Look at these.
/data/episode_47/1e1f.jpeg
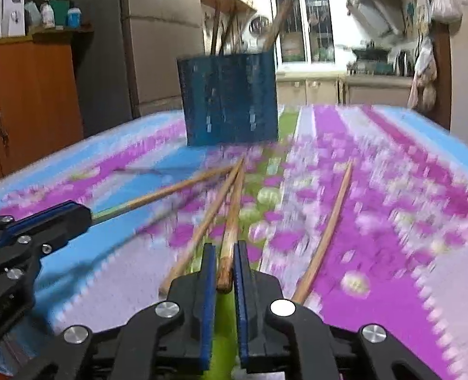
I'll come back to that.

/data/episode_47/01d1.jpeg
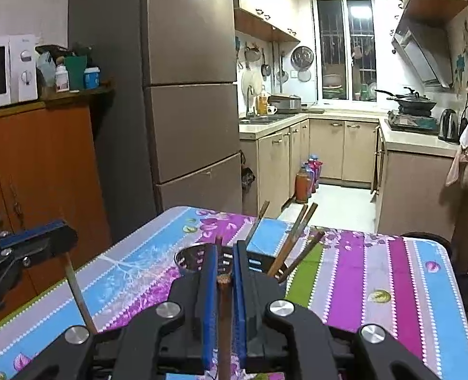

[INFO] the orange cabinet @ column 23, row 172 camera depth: 771 millimetres
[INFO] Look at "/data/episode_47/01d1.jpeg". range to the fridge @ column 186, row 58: 1017 millimetres
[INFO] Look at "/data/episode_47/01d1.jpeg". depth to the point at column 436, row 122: 1720 millimetres
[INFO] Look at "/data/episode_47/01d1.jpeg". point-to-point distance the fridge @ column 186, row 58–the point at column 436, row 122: 1795 millimetres
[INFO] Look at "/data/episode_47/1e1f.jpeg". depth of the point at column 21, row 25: 727 millimetres
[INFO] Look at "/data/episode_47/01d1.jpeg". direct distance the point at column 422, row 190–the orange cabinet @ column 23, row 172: 1890 millimetres
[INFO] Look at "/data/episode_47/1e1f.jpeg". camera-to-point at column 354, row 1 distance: 2258 millimetres
